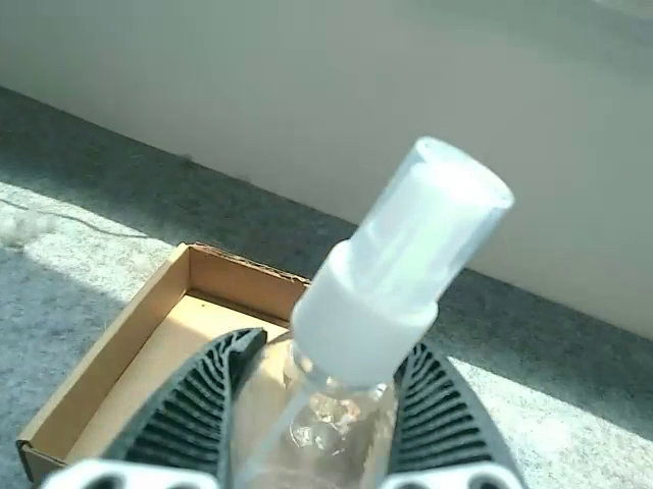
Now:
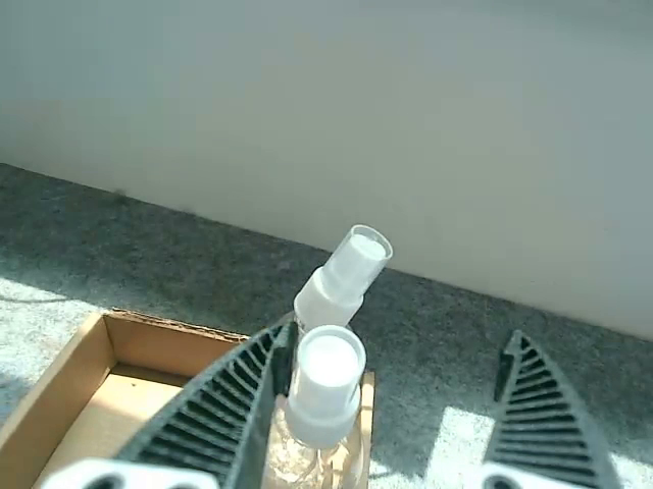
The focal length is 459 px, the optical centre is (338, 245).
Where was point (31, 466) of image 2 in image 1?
[130, 349]
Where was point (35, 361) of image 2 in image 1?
[125, 279]
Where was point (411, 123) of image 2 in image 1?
[443, 123]
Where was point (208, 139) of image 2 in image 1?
[271, 119]
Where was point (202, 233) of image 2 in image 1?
[254, 199]
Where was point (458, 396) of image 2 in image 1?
[458, 349]
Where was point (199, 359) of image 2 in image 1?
[256, 291]
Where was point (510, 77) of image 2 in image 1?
[529, 93]
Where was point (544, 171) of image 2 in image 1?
[549, 174]
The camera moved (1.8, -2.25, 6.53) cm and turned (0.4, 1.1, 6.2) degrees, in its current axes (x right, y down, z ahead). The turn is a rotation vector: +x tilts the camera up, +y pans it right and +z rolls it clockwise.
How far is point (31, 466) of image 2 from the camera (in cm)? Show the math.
Same point in image 1: (130, 349)
Lens distortion: small
Without the rotation = (130, 349) rotated by (-0.4, -1.1, -6.2) degrees = (132, 376)
Disparity in x = 132 - 31 = 101 px
Pixels from centre = 132 - 338 = -206 px
Depth = (focal length * move right - pixels from centre * move ahead) / disparity = (459 * 1.8 - (-206) * 6.53) / 101 = (826.2 - (-1345.18)) / 101 = 2171.38 / 101 = 21.5 cm
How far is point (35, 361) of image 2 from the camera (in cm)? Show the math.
Same point in image 1: (125, 279)
Lens distortion: small
Without the rotation = (125, 279) rotated by (-0.4, -1.1, -6.2) degrees = (119, 306)
Disparity in x = 119 - 35 = 84 px
Pixels from centre = 119 - 338 = -219 px
Depth = (focal length * move right - pixels from centre * move ahead) / disparity = (459 * 1.8 - (-219) * 6.53) / 84 = (826.2 - (-1430.07)) / 84 = 2256.27 / 84 = 26.9 cm
